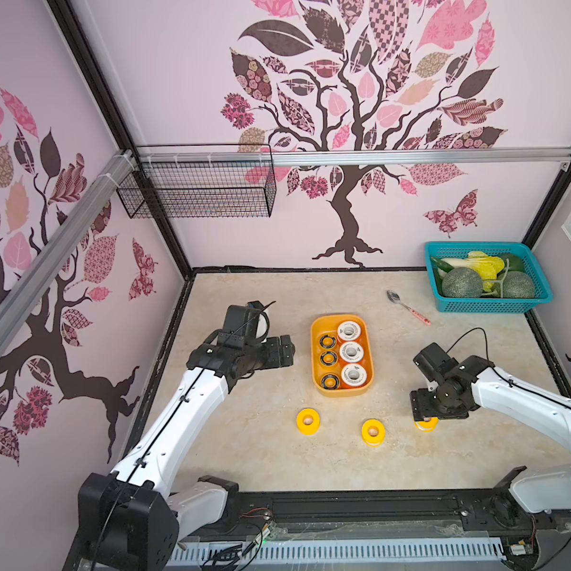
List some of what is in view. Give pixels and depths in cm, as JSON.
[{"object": "black yellow tape roll", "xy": [331, 381], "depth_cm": 94.6}, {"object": "orange tape roll", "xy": [352, 375], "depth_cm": 92.9}, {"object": "black yellow tape roll", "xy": [328, 359], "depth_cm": 100.2}, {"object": "teal plastic basket", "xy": [465, 276], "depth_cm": 102.7}, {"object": "yellow toy corn", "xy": [488, 268], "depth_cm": 110.9}, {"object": "yellow tape roll", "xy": [377, 440], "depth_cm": 84.8}]
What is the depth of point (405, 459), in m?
0.83
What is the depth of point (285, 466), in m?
0.83
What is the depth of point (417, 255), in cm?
124.5
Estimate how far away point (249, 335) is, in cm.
64.0
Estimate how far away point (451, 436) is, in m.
0.86
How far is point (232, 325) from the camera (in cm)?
62.0
